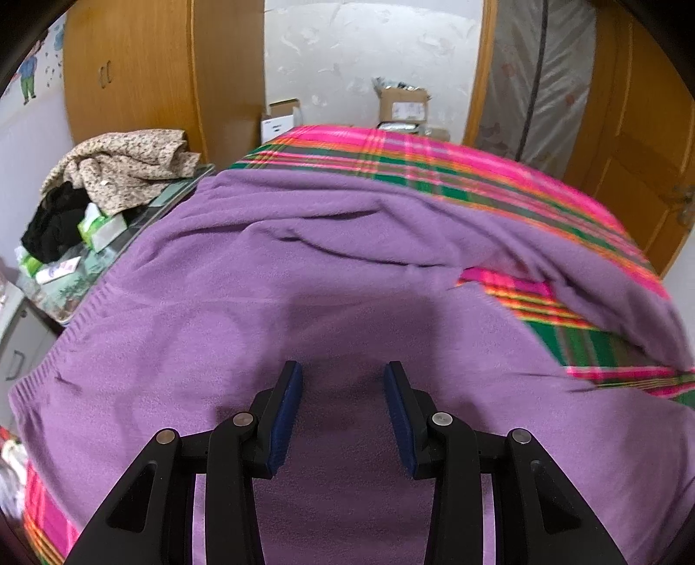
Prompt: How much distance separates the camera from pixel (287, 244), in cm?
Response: Pixel (287, 244) sits about 16.5 centimeters away.

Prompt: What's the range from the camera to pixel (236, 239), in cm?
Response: Depth: 15.7 centimeters.

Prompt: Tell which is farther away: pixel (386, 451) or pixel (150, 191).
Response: Pixel (150, 191) is the farther one.

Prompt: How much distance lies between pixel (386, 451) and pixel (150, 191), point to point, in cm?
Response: roughly 75.2 centimeters

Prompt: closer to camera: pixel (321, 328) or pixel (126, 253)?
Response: Closer: pixel (321, 328)

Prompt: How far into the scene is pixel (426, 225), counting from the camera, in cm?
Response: About 17.1 centimeters.

